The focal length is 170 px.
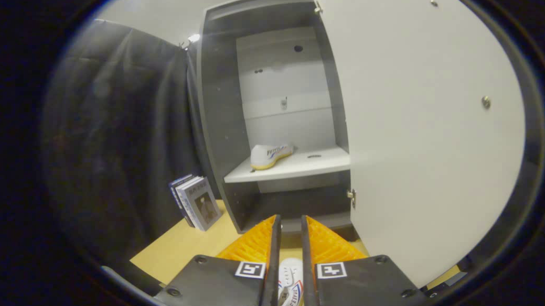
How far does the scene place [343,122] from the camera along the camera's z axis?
18.81 inches

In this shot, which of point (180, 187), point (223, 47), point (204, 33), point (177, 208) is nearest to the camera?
point (204, 33)

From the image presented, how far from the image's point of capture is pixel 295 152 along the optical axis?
0.583 m

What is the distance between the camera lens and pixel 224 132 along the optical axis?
0.475 metres

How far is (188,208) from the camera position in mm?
618

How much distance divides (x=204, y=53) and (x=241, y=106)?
11.53 inches

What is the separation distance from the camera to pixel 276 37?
561 millimetres

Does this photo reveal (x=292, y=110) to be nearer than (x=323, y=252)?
No

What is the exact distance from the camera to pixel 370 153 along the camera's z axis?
260 millimetres

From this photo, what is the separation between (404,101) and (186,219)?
0.865 meters

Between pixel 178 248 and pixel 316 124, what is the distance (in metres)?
0.814

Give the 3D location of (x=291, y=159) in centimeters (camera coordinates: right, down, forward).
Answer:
(5.6, 2.1, 51.3)

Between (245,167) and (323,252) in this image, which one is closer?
(323,252)

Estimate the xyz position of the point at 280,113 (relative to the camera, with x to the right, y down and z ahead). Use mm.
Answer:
(29, -171, 633)

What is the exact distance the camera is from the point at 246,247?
3.48 inches

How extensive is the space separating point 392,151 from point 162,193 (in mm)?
931

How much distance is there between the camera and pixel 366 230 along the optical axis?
0.291 metres
